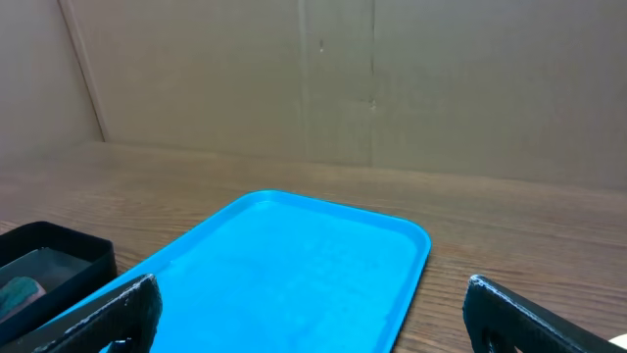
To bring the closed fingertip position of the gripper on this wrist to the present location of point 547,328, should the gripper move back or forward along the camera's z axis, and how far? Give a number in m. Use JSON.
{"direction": "back", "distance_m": 0.032}

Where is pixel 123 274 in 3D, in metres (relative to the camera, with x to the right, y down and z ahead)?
(-0.219, 0.116, 0.370)

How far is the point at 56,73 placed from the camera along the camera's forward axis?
33.18 inches

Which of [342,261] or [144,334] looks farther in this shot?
[342,261]

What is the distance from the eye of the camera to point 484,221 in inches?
17.44

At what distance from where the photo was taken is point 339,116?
62.9 centimetres

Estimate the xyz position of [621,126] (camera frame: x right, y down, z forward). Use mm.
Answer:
(451, -70, 458)

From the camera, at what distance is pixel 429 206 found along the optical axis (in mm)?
489

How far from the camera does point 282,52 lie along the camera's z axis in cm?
62.5

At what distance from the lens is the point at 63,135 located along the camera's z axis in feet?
2.909

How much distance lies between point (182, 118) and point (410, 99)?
1.817 feet

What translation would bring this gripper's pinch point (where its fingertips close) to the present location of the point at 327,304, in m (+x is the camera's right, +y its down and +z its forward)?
(0.018, 0.097, 0.230)

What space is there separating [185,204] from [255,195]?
13.1 cm

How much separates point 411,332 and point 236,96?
0.587 m

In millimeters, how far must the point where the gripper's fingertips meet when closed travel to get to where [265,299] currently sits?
264

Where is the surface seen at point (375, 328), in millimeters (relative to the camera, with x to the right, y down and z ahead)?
(60, 142, 294)

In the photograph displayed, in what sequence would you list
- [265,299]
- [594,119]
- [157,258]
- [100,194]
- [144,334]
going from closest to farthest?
[144,334], [265,299], [157,258], [594,119], [100,194]

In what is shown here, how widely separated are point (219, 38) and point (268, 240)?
1.532 ft

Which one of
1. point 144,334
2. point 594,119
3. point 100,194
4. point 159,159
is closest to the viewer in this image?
point 144,334

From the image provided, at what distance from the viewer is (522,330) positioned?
2.74 inches

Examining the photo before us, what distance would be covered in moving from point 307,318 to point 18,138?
3.030ft

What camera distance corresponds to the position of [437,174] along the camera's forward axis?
0.593 m

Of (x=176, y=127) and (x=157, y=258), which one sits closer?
(x=157, y=258)

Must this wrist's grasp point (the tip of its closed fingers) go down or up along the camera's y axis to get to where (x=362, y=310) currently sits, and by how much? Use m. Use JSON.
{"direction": "down", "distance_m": 0.099}

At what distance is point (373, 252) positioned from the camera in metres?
0.393

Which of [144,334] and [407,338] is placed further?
[407,338]

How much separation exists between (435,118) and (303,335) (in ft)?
1.402
